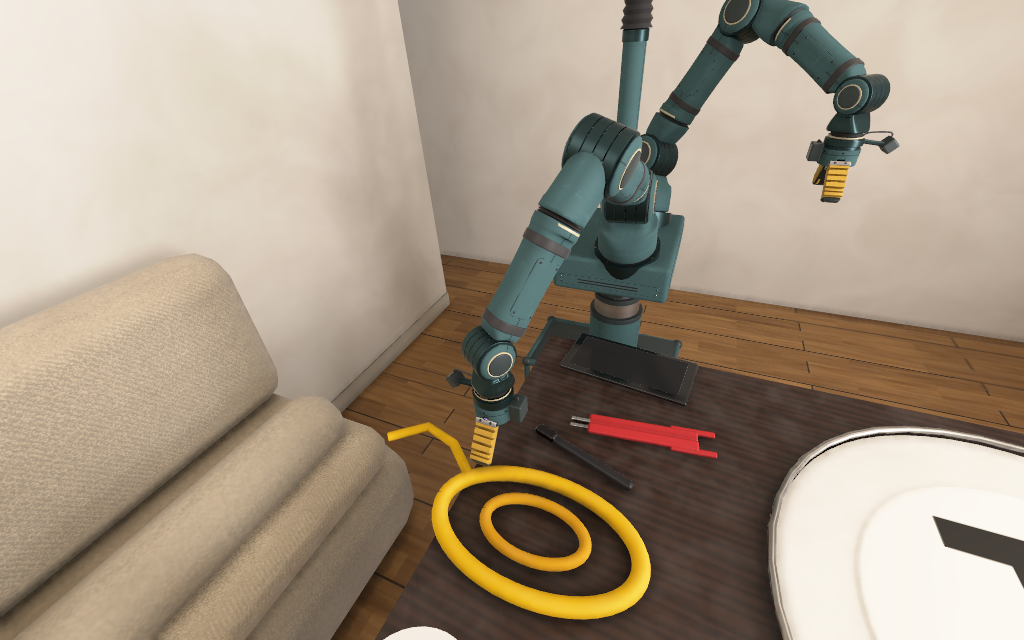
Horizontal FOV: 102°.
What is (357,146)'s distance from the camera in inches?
68.91

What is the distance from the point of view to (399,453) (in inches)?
68.51

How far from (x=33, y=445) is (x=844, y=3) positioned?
2.915m

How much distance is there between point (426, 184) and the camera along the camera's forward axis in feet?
7.346

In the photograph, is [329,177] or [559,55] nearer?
[329,177]

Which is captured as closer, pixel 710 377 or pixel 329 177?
pixel 710 377

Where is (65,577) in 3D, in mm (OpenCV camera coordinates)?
(-964, 556, 896)

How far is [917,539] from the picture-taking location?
59.7 cm

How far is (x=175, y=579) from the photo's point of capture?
81.9cm

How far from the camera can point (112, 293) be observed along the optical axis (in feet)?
3.053

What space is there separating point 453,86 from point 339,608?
2.626 metres

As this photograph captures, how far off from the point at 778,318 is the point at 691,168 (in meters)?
0.985

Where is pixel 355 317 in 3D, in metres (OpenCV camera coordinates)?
(-0.727, -0.012, 1.930)

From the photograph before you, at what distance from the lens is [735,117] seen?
6.756ft

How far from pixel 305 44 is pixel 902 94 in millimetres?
2419

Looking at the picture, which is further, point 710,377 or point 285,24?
point 285,24

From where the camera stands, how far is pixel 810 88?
1889 mm

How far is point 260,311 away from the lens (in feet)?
4.864

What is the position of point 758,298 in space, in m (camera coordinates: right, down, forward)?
(1.482, -0.129, 2.497)

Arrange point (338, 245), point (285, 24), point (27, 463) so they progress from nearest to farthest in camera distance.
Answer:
point (27, 463), point (285, 24), point (338, 245)

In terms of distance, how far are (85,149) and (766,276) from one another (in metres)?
2.872

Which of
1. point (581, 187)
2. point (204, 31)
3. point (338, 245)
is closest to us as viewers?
point (581, 187)

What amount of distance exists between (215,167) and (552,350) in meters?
1.158
